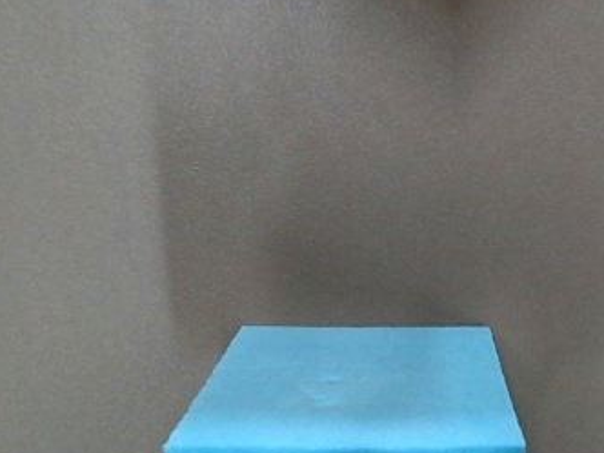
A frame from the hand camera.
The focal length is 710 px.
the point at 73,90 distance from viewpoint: 17.1 cm
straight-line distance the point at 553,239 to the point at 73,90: 11.8 cm
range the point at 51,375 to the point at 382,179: 9.5 cm
